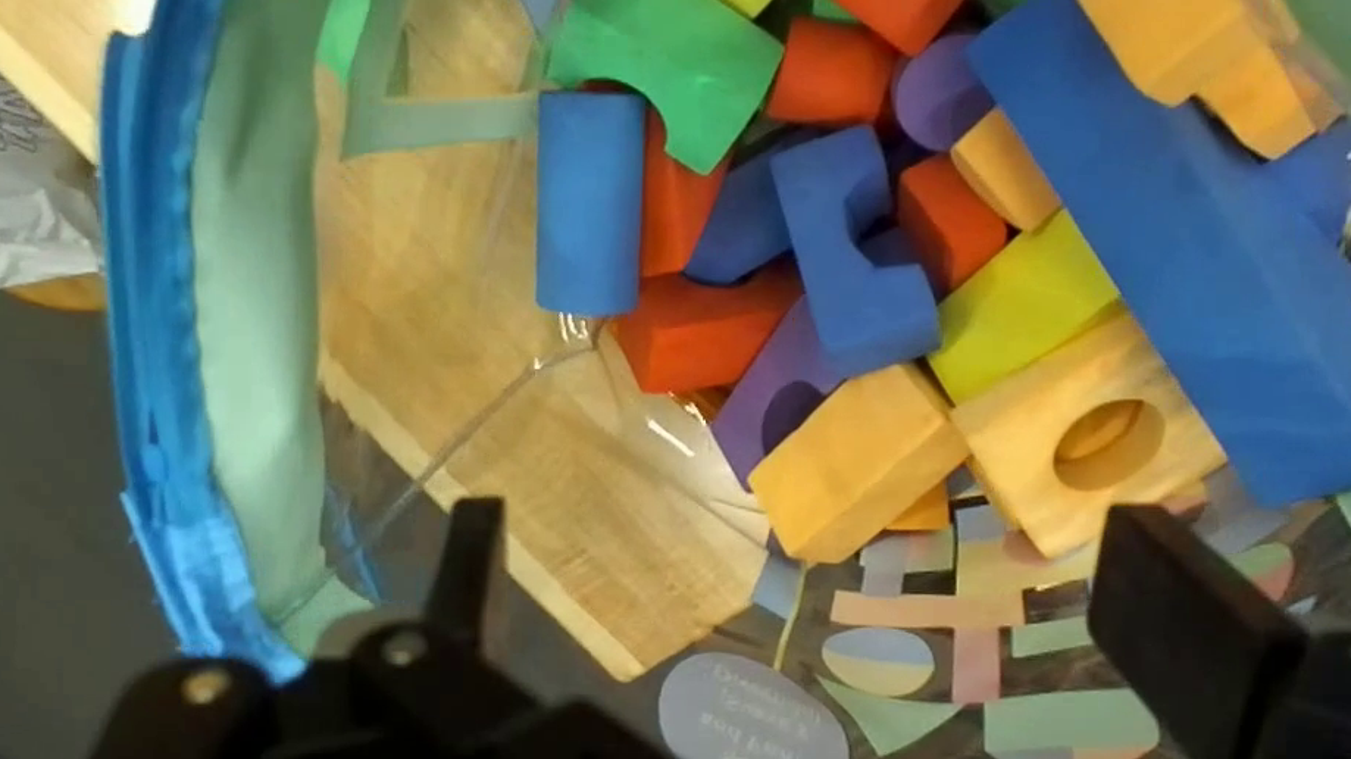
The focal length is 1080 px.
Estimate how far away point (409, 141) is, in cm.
28.3
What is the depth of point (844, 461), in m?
0.393
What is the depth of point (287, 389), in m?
0.262
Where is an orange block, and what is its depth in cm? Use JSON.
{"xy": [860, 459], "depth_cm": 38.9}
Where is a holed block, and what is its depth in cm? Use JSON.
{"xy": [1032, 483], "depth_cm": 37.4}
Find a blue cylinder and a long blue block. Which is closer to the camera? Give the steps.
Blue cylinder: at (590, 203), depth ≈ 38.0 cm
Long blue block: at (1192, 261), depth ≈ 30.7 cm
Comparison: 30.7 < 38.0
Closer to the camera: long blue block
